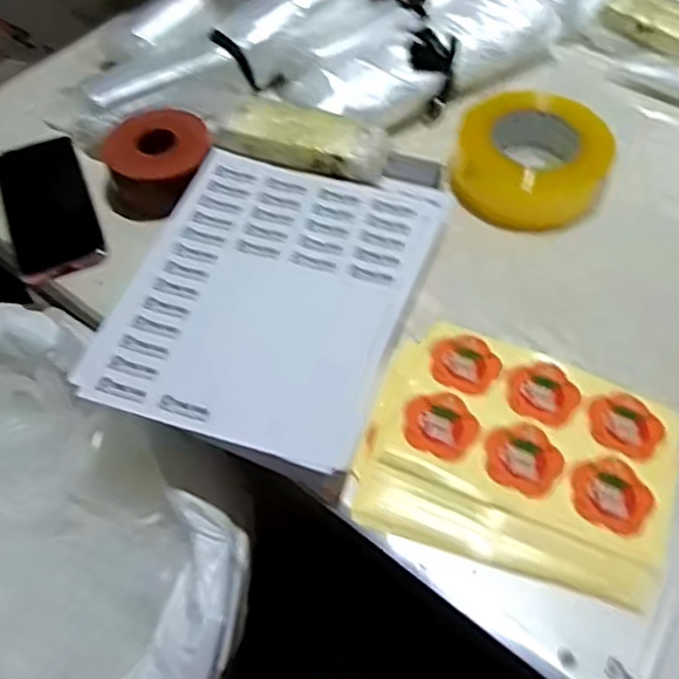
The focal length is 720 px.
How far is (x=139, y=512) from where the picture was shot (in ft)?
1.946

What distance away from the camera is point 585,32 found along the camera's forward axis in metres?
0.785

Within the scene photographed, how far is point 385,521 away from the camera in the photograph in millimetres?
507

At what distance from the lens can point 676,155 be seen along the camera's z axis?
2.305 feet

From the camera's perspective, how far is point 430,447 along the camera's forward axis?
1.712 ft

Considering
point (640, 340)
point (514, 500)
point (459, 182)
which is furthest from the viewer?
point (459, 182)

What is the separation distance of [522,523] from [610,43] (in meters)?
0.557

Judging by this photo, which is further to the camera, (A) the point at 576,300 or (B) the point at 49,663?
(A) the point at 576,300

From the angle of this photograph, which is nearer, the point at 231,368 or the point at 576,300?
the point at 231,368

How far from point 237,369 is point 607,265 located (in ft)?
1.072

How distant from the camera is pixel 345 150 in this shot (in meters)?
0.619

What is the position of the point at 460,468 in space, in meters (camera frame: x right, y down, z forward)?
(0.083, 0.087, 0.514)

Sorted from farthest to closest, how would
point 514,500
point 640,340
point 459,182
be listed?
point 459,182, point 640,340, point 514,500

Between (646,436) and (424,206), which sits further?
(424,206)

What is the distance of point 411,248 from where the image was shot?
1.939ft

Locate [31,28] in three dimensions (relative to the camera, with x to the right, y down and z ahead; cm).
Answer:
(-47.4, -47.8, 104.5)

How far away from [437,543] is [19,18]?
3.232 feet

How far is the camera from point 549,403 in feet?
1.782

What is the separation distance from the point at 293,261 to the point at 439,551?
0.243 m

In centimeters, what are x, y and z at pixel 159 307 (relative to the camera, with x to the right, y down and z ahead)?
(-13.9, -2.6, 55.1)

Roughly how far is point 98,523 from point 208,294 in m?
0.209

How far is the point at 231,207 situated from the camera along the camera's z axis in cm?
60.8

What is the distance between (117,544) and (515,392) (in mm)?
332
